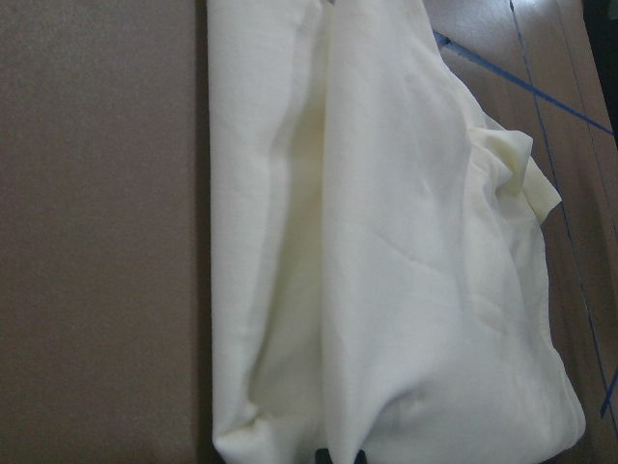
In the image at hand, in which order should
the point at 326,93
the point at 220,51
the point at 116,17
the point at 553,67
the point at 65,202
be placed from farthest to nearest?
the point at 553,67 > the point at 326,93 > the point at 220,51 > the point at 116,17 > the point at 65,202

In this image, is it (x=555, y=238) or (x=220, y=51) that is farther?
(x=555, y=238)

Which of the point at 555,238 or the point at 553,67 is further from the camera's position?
the point at 553,67

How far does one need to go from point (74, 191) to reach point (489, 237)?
0.845 ft

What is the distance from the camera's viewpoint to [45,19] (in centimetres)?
13.0

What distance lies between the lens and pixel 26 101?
121 millimetres

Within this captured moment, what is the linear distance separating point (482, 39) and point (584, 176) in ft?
1.25

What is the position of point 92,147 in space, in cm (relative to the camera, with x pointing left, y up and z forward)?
(6.4, 2.6, 13.2)

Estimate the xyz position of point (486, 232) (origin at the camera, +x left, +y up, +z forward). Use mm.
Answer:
(-119, 1, 302)

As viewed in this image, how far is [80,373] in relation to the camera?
117 mm

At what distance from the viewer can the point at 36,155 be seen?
120 millimetres

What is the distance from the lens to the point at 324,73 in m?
0.21

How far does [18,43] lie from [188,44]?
0.06 m

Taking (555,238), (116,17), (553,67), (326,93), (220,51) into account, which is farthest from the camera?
(553,67)

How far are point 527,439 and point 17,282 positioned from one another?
0.28 m

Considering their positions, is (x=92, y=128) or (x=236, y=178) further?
(x=236, y=178)

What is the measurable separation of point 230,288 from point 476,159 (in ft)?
0.80

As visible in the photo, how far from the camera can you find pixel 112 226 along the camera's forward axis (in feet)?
0.43

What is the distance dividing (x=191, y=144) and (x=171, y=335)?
66 millimetres

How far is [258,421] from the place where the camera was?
0.500ft

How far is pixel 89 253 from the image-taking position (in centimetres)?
12.6

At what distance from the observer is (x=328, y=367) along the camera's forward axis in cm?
15.9

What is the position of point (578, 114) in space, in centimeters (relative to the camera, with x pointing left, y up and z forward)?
(-46.9, 20.9, 78.0)
